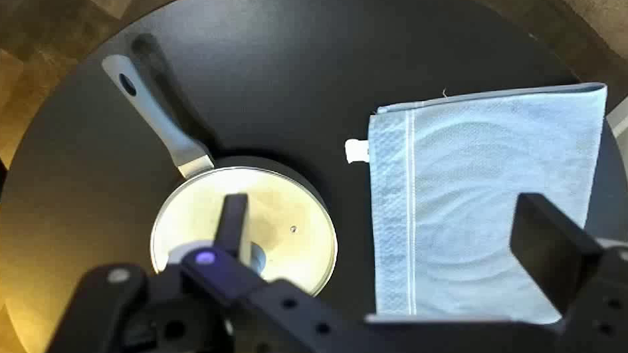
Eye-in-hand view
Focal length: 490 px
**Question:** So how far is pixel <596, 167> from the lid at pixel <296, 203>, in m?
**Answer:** 0.453 meters.

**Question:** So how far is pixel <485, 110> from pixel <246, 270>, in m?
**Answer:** 0.642 meters.

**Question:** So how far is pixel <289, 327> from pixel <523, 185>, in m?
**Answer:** 0.737 meters.

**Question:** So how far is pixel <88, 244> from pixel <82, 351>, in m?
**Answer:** 0.750 meters.

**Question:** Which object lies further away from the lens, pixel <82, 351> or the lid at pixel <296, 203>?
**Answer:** The lid at pixel <296, 203>.

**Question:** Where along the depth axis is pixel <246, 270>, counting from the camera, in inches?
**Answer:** 4.4 inches.

